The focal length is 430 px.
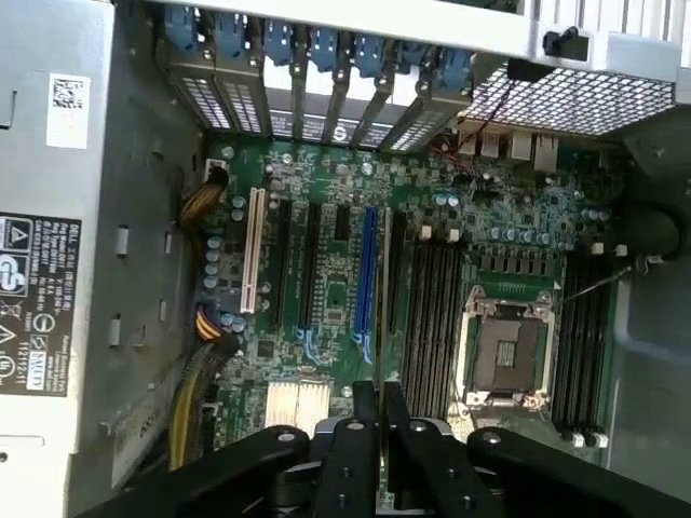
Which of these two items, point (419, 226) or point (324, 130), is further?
point (419, 226)

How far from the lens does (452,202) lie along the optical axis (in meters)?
0.312

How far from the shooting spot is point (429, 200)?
320 millimetres

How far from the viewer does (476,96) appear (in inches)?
9.75

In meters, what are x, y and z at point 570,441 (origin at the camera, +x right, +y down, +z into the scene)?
(0.173, 0.137, 0.323)

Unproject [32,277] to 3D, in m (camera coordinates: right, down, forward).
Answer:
(-0.111, 0.005, 0.150)

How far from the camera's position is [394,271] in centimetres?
31.5

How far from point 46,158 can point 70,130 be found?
0.51 inches

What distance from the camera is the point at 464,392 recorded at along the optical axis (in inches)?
12.72

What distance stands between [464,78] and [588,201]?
0.201 m

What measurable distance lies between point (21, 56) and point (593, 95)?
262 millimetres

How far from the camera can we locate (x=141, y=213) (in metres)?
0.197

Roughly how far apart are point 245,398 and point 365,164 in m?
0.192

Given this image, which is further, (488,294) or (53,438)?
(488,294)

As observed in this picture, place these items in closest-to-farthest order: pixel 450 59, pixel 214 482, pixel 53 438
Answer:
pixel 214 482, pixel 53 438, pixel 450 59

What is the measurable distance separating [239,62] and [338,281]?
0.167m

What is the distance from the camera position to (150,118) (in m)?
0.196

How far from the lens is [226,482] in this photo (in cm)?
8.2

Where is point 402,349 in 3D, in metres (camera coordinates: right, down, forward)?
(0.043, 0.064, 0.319)

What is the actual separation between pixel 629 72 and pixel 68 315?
240 mm

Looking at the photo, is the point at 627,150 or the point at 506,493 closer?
the point at 506,493

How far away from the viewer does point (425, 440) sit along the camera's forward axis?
100 millimetres

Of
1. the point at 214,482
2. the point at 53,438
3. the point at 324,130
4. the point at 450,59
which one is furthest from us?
the point at 324,130
